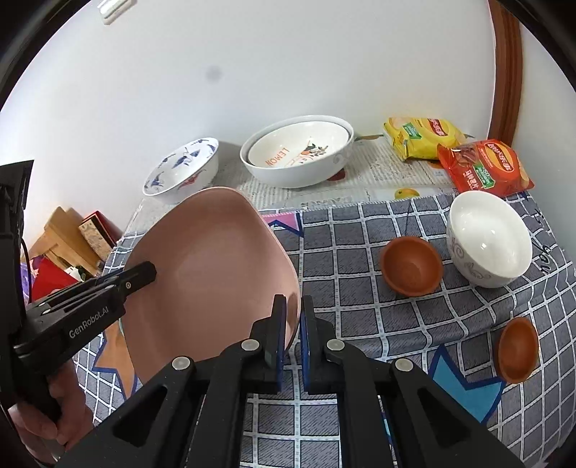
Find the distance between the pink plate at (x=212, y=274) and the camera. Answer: 6.4 inches
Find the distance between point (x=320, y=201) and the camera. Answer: 12.6 inches
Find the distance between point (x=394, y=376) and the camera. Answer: 2.3 inches
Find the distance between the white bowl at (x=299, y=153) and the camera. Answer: 16.1 inches
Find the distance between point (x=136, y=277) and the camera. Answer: 5.5 inches
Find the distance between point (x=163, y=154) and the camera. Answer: 18.0 inches
